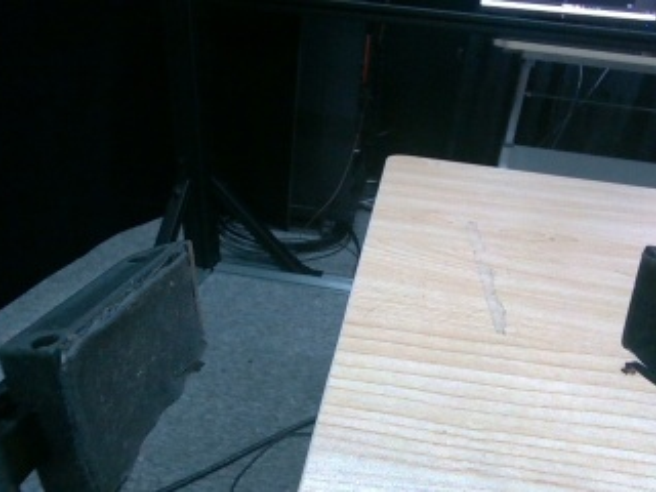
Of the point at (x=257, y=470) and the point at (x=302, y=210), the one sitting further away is the point at (x=302, y=210).
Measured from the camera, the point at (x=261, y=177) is 4.3 feet away.
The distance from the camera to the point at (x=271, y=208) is 4.4 feet.
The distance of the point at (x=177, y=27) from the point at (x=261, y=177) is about 1.7 feet.
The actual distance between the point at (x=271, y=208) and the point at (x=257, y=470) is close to 2.6 feet.
